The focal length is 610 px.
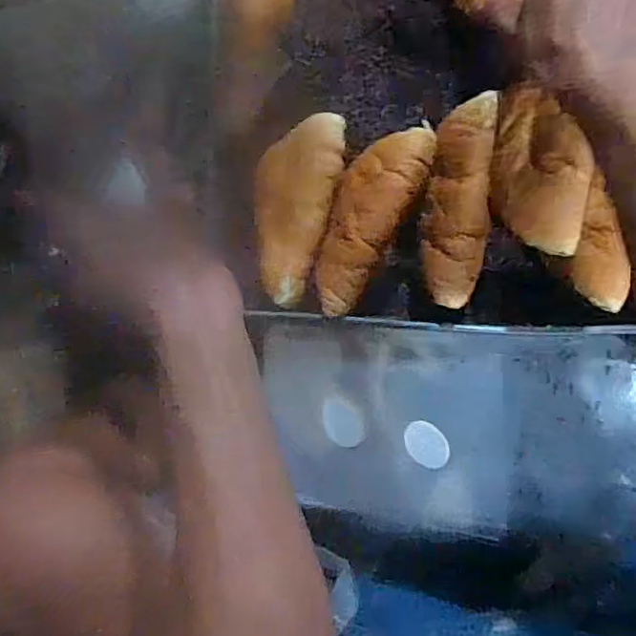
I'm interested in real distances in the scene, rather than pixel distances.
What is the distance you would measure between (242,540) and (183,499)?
36 millimetres

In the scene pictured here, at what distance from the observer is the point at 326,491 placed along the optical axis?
1.661 feet

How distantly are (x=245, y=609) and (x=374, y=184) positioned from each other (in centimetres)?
28.7

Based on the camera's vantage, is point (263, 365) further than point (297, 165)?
Yes

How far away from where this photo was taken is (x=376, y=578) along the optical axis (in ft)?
1.54

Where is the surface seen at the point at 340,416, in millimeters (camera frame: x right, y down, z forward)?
(18, 81, 498)

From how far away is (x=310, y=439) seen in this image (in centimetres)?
51.7

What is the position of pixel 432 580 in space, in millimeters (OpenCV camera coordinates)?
(88, 201, 468)

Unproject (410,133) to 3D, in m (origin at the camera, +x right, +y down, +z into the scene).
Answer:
(0.065, -0.131, 0.432)

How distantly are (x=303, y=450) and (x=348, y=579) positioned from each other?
0.349 ft

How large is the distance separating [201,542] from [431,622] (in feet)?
0.74

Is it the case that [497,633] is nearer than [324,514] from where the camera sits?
Yes

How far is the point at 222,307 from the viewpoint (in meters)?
0.34

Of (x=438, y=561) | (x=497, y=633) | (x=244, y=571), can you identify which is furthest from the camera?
(x=438, y=561)

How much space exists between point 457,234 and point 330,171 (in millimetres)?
106

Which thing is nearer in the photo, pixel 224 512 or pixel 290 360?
pixel 224 512

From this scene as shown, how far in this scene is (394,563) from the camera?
1.567 feet

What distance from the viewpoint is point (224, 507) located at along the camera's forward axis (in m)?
0.31

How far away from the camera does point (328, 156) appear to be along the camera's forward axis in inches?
17.91

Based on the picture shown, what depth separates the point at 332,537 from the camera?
0.49 m

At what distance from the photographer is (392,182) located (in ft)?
1.41

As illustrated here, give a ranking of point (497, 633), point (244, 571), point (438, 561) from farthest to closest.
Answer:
point (438, 561), point (497, 633), point (244, 571)
